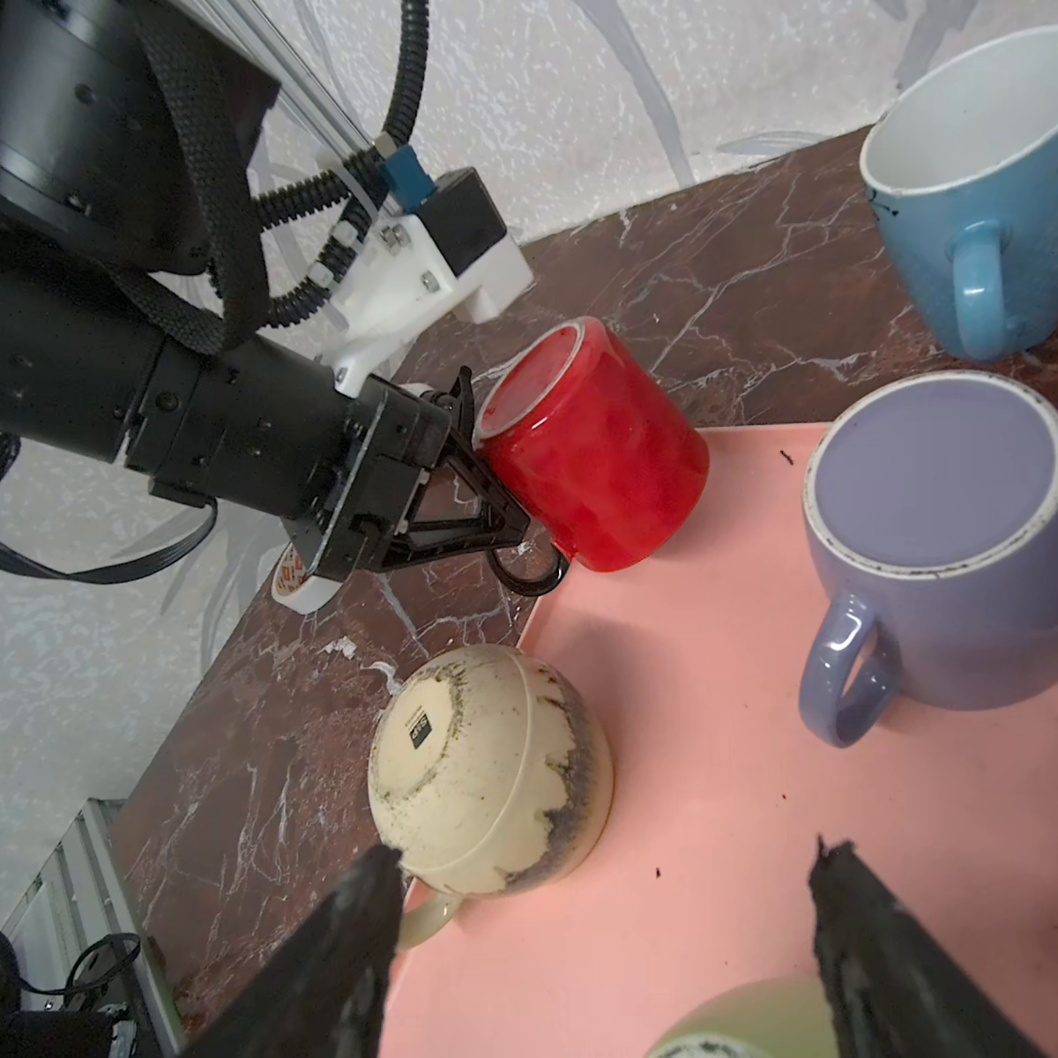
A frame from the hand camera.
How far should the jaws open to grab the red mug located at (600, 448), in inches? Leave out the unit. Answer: 4
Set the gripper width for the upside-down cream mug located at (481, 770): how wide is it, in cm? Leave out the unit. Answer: 10
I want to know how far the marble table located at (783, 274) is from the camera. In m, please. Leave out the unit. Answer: 0.41
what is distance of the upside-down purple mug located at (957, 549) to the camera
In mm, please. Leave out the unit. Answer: 167
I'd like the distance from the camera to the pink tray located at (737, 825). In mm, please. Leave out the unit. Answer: 248
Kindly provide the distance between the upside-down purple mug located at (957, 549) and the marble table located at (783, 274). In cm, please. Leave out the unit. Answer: 30
